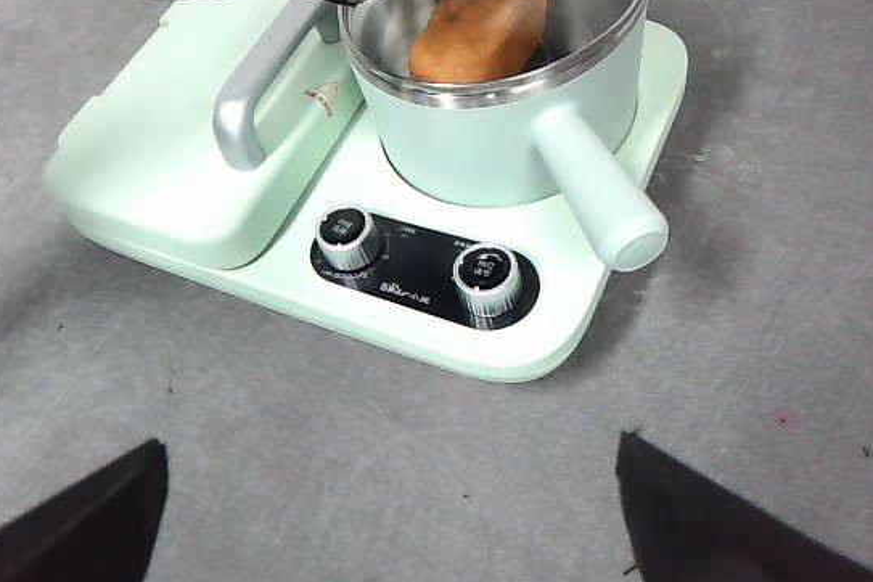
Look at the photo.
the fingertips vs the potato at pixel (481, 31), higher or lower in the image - lower
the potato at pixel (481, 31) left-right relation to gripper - right
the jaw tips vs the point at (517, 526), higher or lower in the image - higher
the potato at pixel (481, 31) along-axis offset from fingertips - 29.0 centimeters
